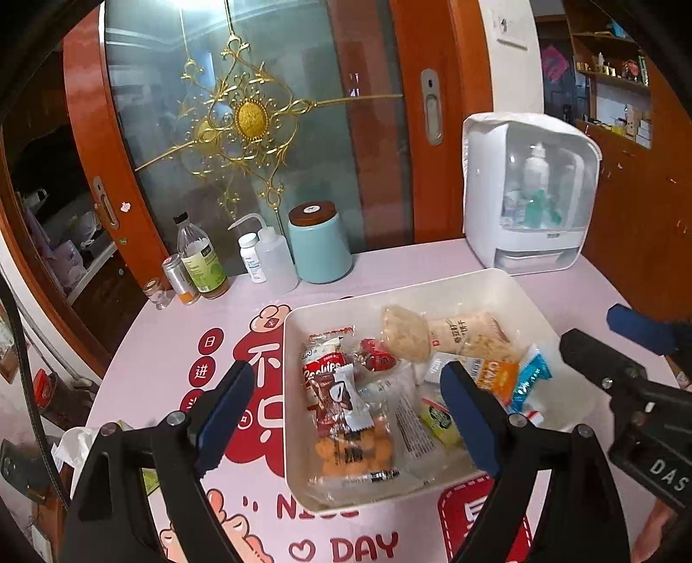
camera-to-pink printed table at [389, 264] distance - 531 mm.
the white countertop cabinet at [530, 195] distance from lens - 356 mm.
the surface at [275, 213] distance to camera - 539 mm.
